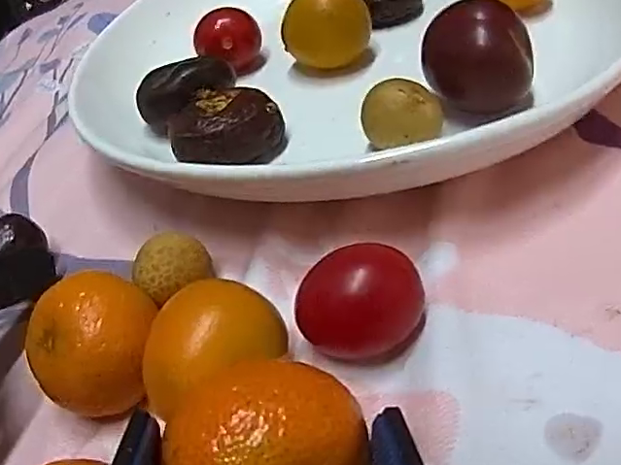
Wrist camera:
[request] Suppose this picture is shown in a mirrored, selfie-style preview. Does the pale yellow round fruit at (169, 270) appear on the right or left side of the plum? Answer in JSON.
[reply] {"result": "right"}
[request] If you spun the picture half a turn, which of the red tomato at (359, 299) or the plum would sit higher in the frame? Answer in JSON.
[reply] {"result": "the red tomato"}
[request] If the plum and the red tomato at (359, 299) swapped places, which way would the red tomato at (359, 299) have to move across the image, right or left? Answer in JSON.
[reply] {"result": "right"}
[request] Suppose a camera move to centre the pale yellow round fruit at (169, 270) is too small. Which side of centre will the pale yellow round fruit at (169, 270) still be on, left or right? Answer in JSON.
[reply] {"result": "left"}
